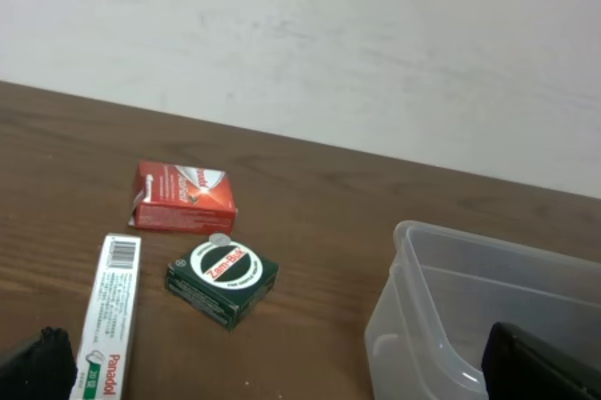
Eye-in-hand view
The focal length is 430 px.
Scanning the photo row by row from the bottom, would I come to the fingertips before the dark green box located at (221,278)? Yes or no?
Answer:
yes
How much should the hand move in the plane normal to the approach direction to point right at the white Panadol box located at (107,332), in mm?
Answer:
84 millimeters left, 92 millimeters down
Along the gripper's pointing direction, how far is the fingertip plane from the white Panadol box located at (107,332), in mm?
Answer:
101 millimeters
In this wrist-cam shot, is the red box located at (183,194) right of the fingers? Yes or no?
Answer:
no
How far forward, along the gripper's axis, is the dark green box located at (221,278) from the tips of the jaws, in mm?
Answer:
189 millimeters
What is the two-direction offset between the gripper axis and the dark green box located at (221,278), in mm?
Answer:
34 millimeters left, 123 millimeters down
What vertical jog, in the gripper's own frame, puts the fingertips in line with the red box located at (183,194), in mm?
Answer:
97 millimeters down
